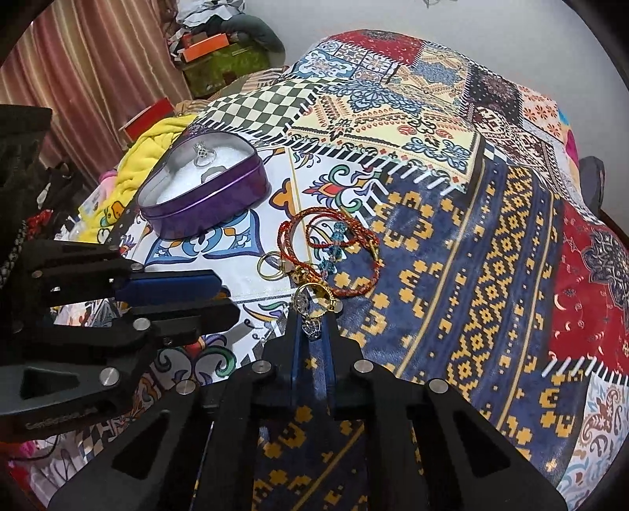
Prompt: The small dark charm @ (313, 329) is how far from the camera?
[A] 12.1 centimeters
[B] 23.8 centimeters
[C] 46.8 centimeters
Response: [A]

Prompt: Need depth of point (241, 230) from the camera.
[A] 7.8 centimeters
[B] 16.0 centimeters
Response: [B]

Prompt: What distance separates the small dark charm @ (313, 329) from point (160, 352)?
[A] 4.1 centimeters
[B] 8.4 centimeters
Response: [B]

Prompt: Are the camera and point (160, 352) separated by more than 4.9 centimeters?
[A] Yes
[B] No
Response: [A]

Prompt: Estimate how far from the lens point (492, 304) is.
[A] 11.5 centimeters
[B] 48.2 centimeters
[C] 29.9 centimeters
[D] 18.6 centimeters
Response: [A]

